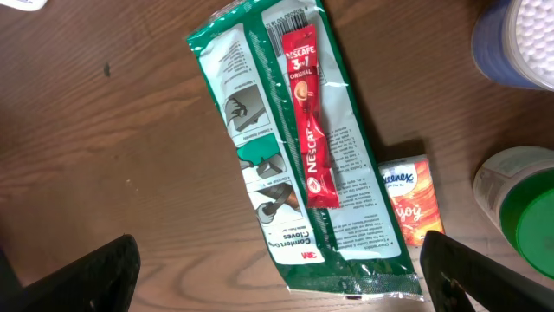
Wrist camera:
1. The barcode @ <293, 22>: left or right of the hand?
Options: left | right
right
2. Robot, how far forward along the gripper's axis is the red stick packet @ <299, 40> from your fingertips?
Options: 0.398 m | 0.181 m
0.181 m
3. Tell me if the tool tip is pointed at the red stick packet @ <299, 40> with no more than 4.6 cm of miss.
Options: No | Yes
No
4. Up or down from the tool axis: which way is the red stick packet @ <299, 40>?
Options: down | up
up
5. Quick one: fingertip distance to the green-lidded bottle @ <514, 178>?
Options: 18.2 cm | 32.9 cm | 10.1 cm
18.2 cm
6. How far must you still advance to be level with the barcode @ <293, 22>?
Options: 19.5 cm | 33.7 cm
19.5 cm
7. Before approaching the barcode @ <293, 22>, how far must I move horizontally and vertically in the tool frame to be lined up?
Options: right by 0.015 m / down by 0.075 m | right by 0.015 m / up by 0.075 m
right by 0.015 m / up by 0.075 m
